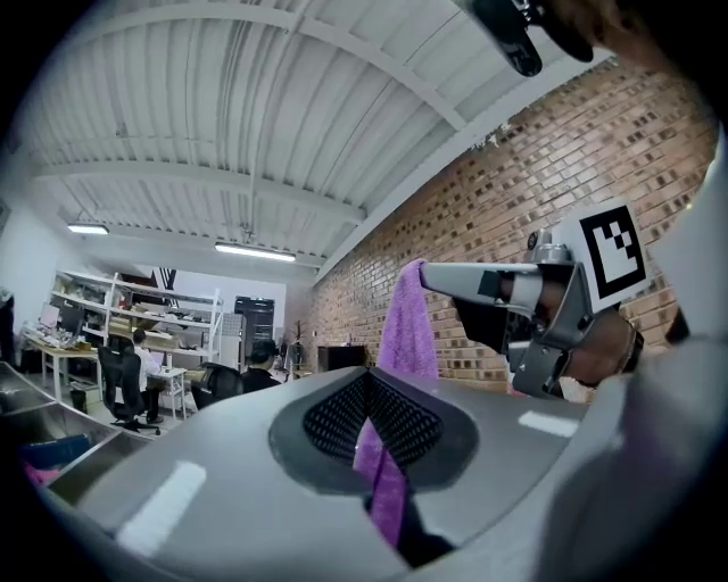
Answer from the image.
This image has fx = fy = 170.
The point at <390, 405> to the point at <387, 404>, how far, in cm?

0.3 cm.

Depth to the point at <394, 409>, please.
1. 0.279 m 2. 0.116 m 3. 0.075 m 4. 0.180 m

3

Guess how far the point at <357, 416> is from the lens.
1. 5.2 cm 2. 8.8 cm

2

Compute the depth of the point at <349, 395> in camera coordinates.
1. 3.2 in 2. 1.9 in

1

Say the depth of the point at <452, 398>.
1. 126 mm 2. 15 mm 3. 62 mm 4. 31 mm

3

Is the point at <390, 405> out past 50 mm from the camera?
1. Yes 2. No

1

